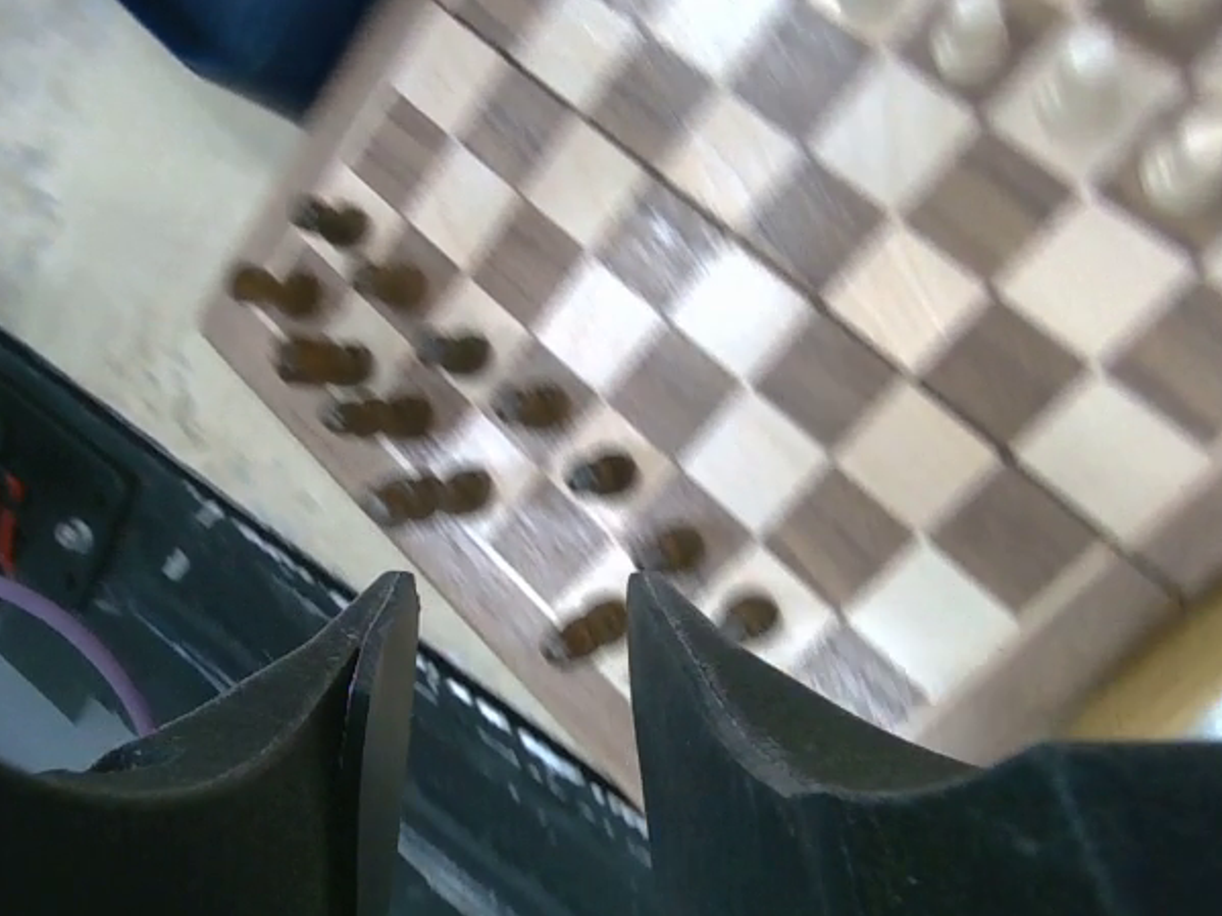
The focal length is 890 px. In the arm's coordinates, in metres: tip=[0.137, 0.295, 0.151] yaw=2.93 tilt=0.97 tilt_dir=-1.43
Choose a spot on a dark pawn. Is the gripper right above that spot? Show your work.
Dark pawn: at (337, 221)
Going straight down, the gripper lands at: (705, 548)
Error right in the image: about -0.115 m
Error up in the image: about 0.103 m
Image right, in the arm's axes = (cos(yaw), sin(yaw)) = (cos(2.93), sin(2.93)) = (-0.978, 0.210)
Image up, in the arm's axes = (-sin(yaw), cos(yaw)) = (-0.210, -0.978)
Move = error right * image right + error up * image up = -0.115 * (-0.978, 0.210) + 0.103 * (-0.210, -0.978) = (0.091, -0.125) m
New position = tip + move = (0.137, 0.295) + (0.091, -0.125) = (0.228, 0.170) m
Length of the move = sqrt(0.091^2 + (-0.125)^2) = 0.155 m
Lined up (within 0.02 m)? 0.155 >= 0.02, so no
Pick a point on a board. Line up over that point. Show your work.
Board: at (980, 382)
Going straight down, the gripper lands at: (705, 548)
Error right in the image: about 0.071 m
Error up in the image: about 0.043 m
Image right, in the arm's axes = (cos(yaw), sin(yaw)) = (cos(2.93), sin(2.93)) = (-0.978, 0.210)
Image up, in the arm's axes = (-sin(yaw), cos(yaw)) = (-0.210, -0.978)
Move = error right * image right + error up * image up = 0.071 * (-0.978, 0.210) + 0.043 * (-0.210, -0.978) = (-0.078, -0.027) m
New position = tip + move = (0.137, 0.295) + (-0.078, -0.027) = (0.059, 0.268) m
Length of the move = sqrt((-0.078)^2 + (-0.027)^2) = 0.083 m
Already lined up (within 0.02 m)? 0.083 >= 0.02, so no
